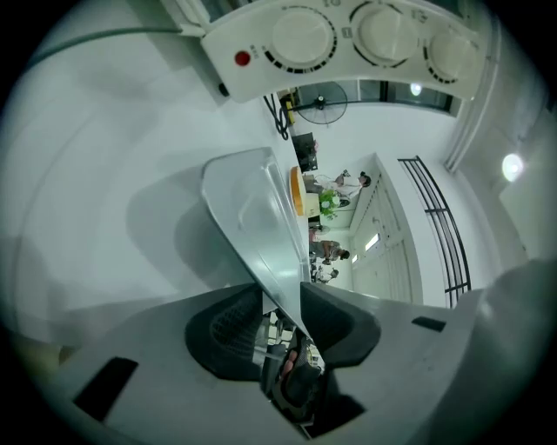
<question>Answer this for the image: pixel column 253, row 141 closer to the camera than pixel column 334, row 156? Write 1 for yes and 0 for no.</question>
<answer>1</answer>
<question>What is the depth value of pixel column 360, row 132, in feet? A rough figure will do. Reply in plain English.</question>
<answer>Pixel column 360, row 132 is at a depth of 7 feet.</answer>
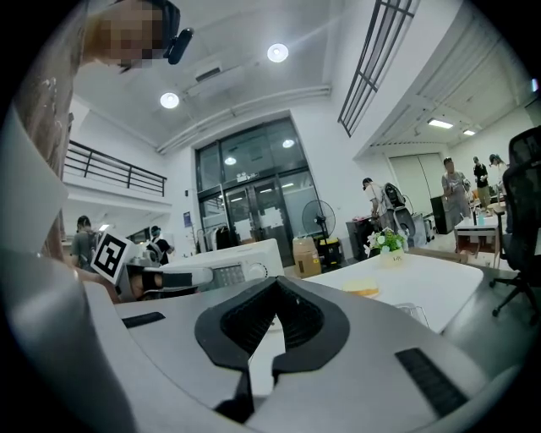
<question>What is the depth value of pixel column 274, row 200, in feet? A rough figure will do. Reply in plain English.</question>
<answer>Pixel column 274, row 200 is at a depth of 11 feet.</answer>
